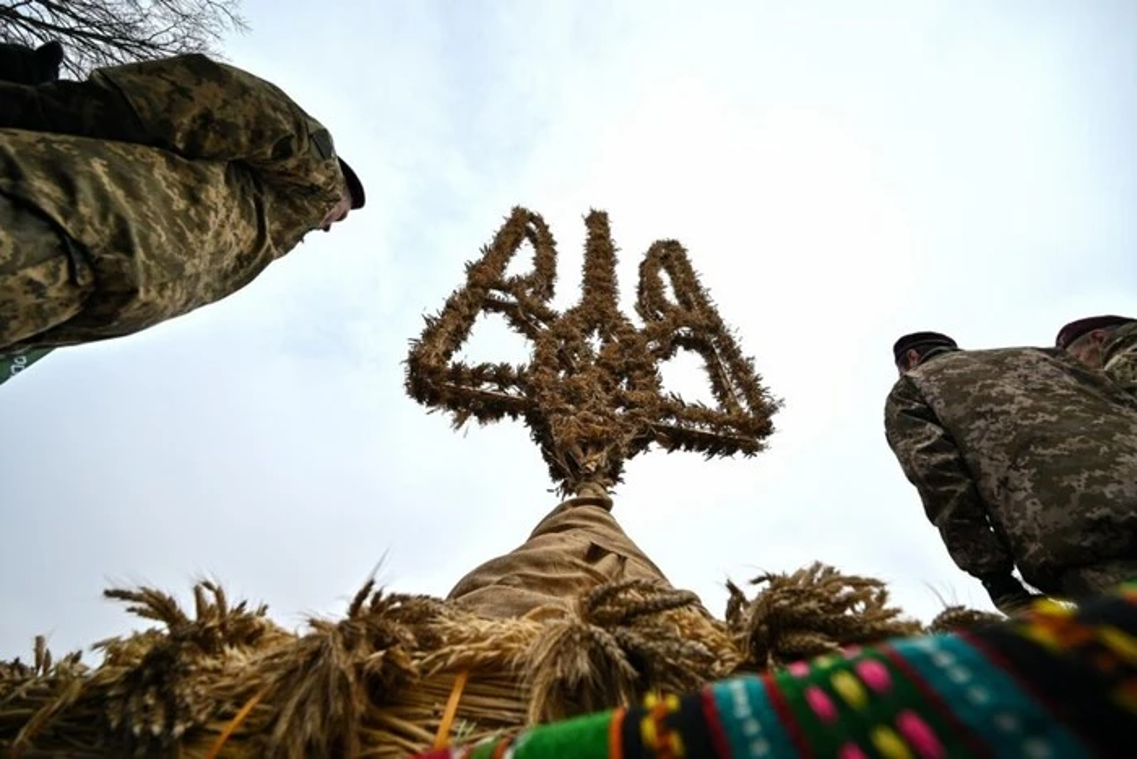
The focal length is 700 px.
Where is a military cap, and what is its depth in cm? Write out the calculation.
Position in the image: (1087, 329)
Edge pixels: (1054, 338), (1136, 319)
Size in the image = √((1136 − 1054)² + (338 − 319)²) = 84 px
Real size ≈ 24.0 cm
Depth = focal length × real size ÷ size in the image = 700 × 24.0 ÷ 84 = 200.0 cm
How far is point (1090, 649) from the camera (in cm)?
46.0
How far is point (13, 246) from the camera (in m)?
0.960
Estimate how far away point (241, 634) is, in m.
0.872
